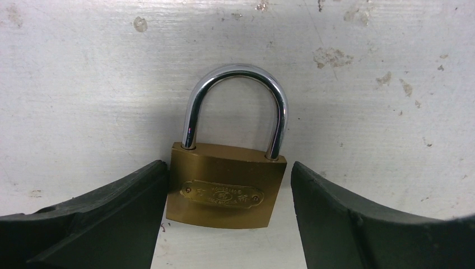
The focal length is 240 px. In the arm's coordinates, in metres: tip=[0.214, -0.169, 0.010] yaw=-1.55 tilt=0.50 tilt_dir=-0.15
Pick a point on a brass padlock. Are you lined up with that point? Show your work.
Brass padlock: pixel (224, 176)
Spot straight below the gripper: (227, 165)
Gap right in the picture ≈ -0.003 m
Gap up in the picture ≈ -0.001 m
Picture right, in the arm's axes = (cos(yaw), sin(yaw)) = (cos(-1.55), sin(-1.55)) = (0.021, -1.000)
Picture up, in the arm's axes = (-sin(yaw), cos(yaw)) = (1.000, 0.021)
Move = gap right × picture right + gap up × picture up = -0.003 × (0.021, -1.000) + (-0.001) × (1.000, 0.021) = (-0.001, 0.003) m
Target = tip + move = (0.214, -0.169) + (-0.001, 0.003) = (0.213, -0.166) m
Distance to move = √((-0.001)² + 0.003²) = 0.003 m
Lined up (within 0.02 m)? 0.003 < 0.02, so yes
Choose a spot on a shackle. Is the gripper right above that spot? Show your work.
Shackle: pixel (234, 70)
Spot straight below the gripper: (227, 165)
Gap right in the picture ≈ 0.004 m
Gap up in the picture ≈ 0.056 m
Picture right, in the arm's axes = (cos(yaw), sin(yaw)) = (cos(-1.55), sin(-1.55)) = (0.021, -1.000)
Picture up, in the arm's axes = (-sin(yaw), cos(yaw)) = (1.000, 0.021)
Move = gap right × picture right + gap up × picture up = 0.004 × (0.021, -1.000) + 0.056 × (1.000, 0.021) = (0.056, -0.003) m
Target = tip + move = (0.214, -0.169) + (0.056, -0.003) = (0.270, -0.172) m
Distance to move = √(0.056² + (-0.003)²) = 0.056 m
Lined up (within 0.02 m)? 0.056 ≥ 0.02, so no
